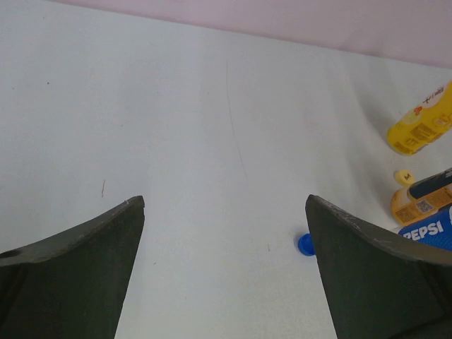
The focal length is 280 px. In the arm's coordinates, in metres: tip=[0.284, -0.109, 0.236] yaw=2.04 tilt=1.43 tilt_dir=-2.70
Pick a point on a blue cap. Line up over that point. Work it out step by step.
Blue cap: pixel (305, 244)
Where the gripper would land: (189, 280)
Error right in the picture ≈ 0.159 m
Error up in the picture ≈ 0.051 m
Picture right, in the arm's axes = (cos(yaw), sin(yaw)) = (cos(2.04), sin(2.04)) = (-0.452, 0.892)
Picture up, in the arm's axes = (-sin(yaw), cos(yaw)) = (-0.892, -0.452)
Move = error right × picture right + error up × picture up = 0.159 × (-0.452, 0.892) + 0.051 × (-0.892, -0.452) = (-0.117, 0.119) m
New position = tip + move = (0.284, -0.109) + (-0.117, 0.119) = (0.167, 0.010) m
Length of the move = √((-0.117)² + 0.119²) = 0.167 m
Lined up to begin with (within 0.02 m)? 0.167 ≥ 0.02, so no
